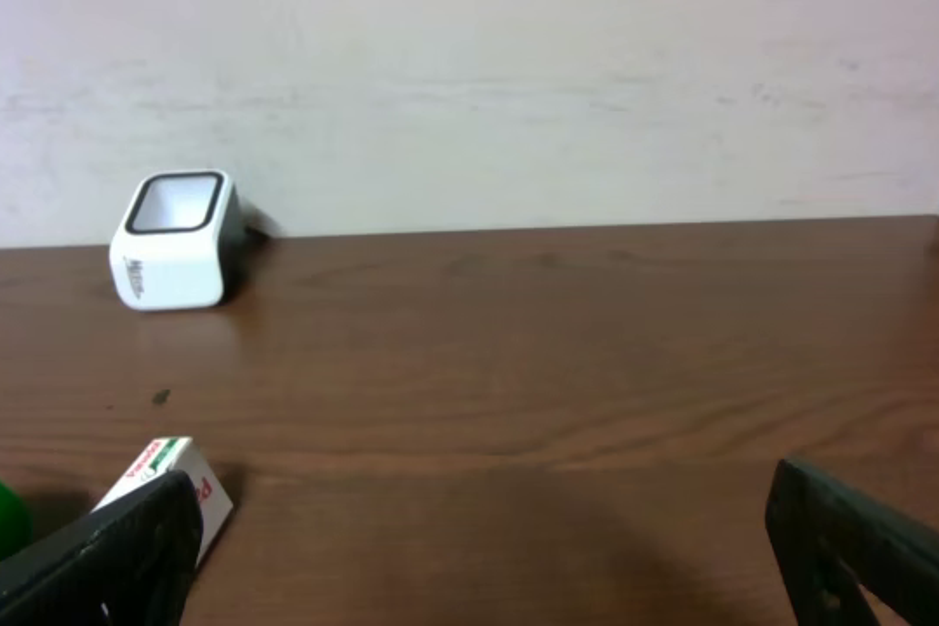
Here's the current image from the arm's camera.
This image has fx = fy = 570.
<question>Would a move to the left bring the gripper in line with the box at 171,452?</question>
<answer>Yes</answer>
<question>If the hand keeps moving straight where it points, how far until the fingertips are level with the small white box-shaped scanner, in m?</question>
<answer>0.368 meters</answer>
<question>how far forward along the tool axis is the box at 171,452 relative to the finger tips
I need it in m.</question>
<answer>0.140 meters</answer>
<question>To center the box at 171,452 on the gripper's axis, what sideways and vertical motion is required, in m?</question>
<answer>0.143 meters to the left; 0.099 meters down</answer>
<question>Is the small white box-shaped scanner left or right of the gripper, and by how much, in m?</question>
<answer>0.244 meters to the left</answer>
